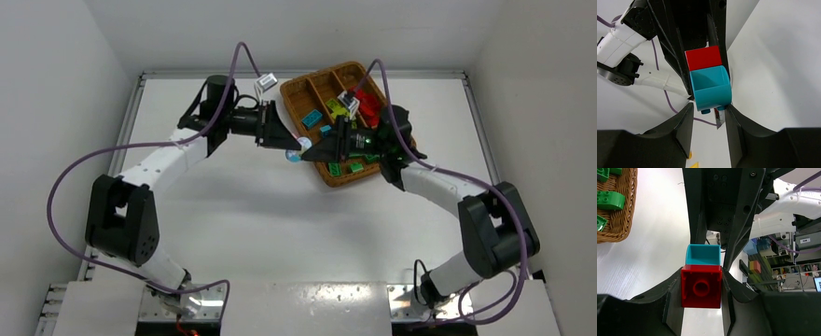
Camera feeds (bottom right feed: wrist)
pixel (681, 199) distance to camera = 56.6 centimetres.
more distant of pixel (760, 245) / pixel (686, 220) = Pixel (760, 245).
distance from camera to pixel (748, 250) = 110.1 centimetres.
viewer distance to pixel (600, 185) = 31.4 centimetres.
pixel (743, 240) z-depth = 20.3 centimetres.
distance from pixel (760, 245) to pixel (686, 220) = 495.3 centimetres.
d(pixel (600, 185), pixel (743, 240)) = 33.5 centimetres.
